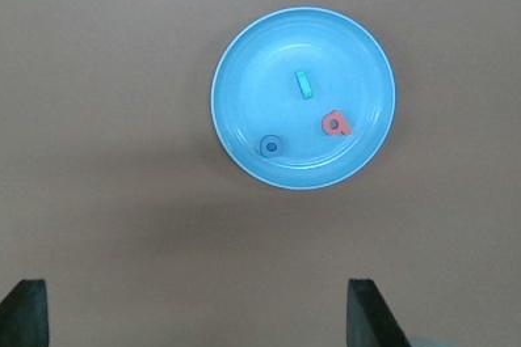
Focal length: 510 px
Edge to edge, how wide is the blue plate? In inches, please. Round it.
8
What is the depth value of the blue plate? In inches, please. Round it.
22
